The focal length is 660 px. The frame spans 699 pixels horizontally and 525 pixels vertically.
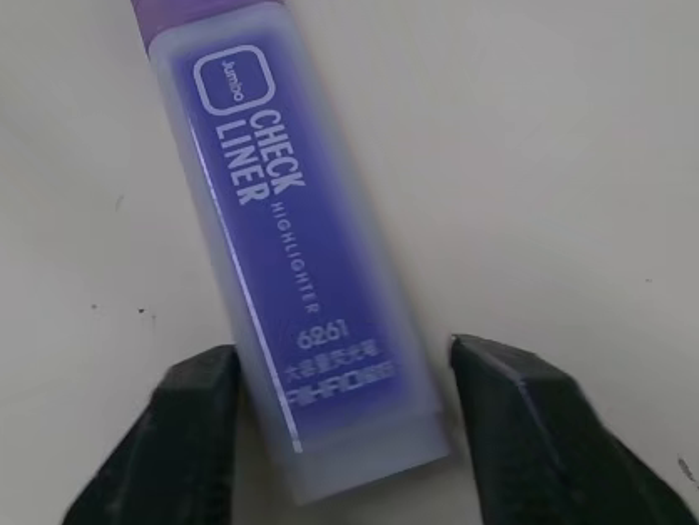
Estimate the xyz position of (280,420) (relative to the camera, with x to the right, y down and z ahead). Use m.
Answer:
(-0.010, 0.022, 0.089)

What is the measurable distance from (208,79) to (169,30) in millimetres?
13

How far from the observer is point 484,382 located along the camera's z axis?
8.2cm

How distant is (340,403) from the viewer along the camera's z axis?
3.65 inches

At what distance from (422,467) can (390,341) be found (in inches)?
0.93

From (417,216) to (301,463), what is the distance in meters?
0.05

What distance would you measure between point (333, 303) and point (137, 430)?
0.04 m

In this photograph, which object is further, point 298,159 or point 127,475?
point 298,159

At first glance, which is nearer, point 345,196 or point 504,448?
point 504,448

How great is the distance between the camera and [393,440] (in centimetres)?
9.5

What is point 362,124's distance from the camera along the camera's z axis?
0.420 ft

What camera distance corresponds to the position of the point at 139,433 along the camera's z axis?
0.228ft

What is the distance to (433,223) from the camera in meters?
0.12

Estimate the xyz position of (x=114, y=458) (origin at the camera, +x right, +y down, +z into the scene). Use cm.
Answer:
(-2.5, 2.1, 6.7)

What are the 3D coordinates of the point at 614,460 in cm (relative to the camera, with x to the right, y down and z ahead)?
(2.7, 2.0, 6.9)

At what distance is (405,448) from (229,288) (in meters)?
0.04

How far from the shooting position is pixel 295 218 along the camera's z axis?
10.2 cm

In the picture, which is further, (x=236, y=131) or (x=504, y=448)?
(x=236, y=131)

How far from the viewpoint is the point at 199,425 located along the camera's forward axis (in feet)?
0.23

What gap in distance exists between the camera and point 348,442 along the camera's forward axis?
9.3 centimetres

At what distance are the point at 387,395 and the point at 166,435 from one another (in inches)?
1.43
